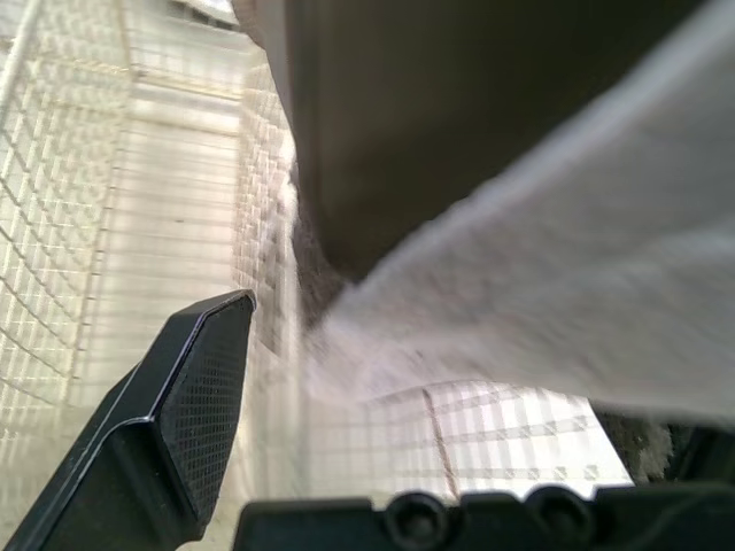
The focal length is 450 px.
depth check: the spot at pixel column 163, row 295 beyond the spot at pixel column 168, row 435?
=> Yes
The spot at pixel column 718, row 226 is it farther from camera than the spot at pixel column 76, row 181?
=> No
Estimate the distance between the camera and the spot at pixel column 161, row 133.
=> Approximately 29.7 centimetres
In three-dimensional space, how far apart are the spot at pixel column 179, row 443 and the spot at pixel column 718, row 226?
=> Approximately 8.0 centimetres
how far apart the spot at pixel column 168, row 435 and the spot at pixel column 161, row 133
=> Approximately 28.3 centimetres
From the spot at pixel column 76, row 181, how far is the spot at pixel column 103, row 171?
=> Approximately 1.7 centimetres
